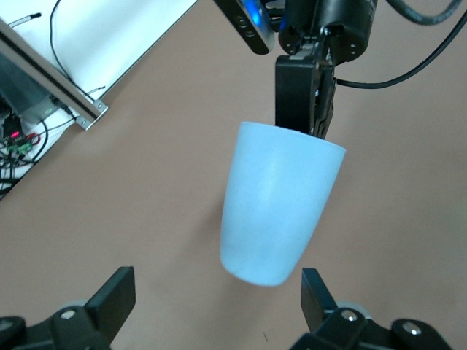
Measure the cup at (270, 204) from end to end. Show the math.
Physical size ≈ 13.5 cm
Edges: (245, 281), (295, 131)
Size in pixels = √((295 − 245)² + (281 − 131)²) = 158 px
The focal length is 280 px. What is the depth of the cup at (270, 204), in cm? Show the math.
Depth = focal length × physical size ÷ size in pixels = 280 × 13.5 ÷ 158 = 23.9 cm
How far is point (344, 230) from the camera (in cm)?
65.3
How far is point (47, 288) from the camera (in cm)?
63.1
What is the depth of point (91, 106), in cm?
67.6
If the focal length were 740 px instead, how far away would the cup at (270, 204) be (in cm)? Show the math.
Depth = focal length × physical size ÷ size in pixels = 740 × 13.5 ÷ 158 = 63.2 cm
